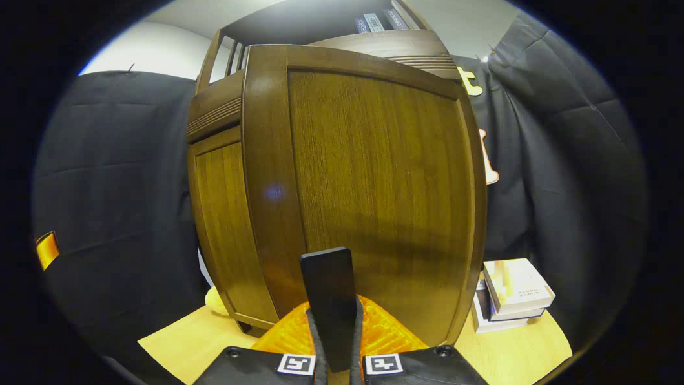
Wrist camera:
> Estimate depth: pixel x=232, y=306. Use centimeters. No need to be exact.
Looks like 40 centimeters.
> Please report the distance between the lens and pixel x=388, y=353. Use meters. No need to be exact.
It's roughly 0.07 meters from the lens.
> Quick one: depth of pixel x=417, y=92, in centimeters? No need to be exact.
Roughly 20 centimeters from the viewpoint.
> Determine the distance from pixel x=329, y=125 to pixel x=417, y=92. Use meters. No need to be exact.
Around 0.12 meters, point to point.
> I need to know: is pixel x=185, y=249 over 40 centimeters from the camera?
Yes
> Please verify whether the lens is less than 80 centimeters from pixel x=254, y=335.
Yes
